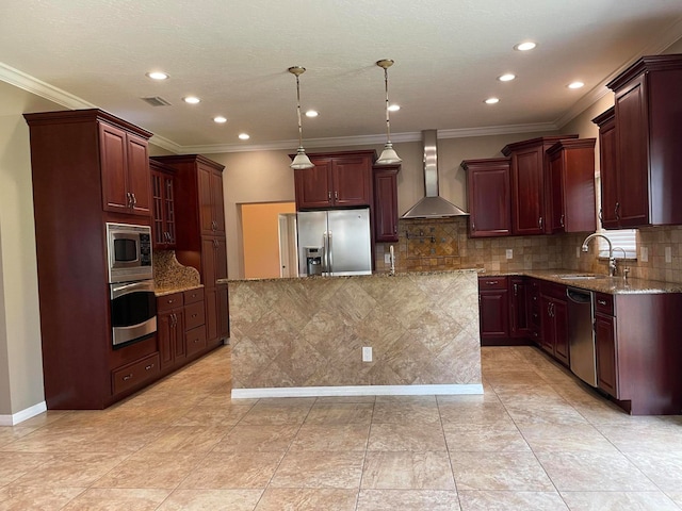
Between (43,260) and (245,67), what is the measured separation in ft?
7.76

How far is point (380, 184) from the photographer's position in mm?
6430

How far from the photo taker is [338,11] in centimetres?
311

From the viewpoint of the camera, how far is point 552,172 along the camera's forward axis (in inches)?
224

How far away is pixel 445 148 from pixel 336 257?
2.19 meters

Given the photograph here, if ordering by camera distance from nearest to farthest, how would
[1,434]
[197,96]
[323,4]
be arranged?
[323,4] < [1,434] < [197,96]

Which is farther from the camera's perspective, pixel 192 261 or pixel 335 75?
pixel 192 261

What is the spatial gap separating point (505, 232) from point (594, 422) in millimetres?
3273

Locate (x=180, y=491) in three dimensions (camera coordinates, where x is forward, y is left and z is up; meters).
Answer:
(2.60, 0.87, -1.29)

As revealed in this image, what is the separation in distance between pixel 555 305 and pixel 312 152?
3.81 meters

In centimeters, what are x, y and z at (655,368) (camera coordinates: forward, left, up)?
(340, -225, -81)

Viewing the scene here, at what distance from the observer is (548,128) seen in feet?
21.1

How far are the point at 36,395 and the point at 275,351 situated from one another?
200 centimetres

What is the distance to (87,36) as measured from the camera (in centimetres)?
331

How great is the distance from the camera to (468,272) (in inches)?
159

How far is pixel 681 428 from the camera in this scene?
10.4ft

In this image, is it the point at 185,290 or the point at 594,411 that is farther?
the point at 185,290

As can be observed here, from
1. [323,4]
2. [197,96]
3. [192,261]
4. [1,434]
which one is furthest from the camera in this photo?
[192,261]

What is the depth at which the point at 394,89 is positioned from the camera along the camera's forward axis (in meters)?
4.73

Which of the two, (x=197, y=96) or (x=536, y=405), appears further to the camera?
(x=197, y=96)

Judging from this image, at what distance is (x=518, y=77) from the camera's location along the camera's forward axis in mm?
4512

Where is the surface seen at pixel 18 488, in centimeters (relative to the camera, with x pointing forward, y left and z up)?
(272, 184, -133)

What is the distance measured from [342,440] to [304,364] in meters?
1.12
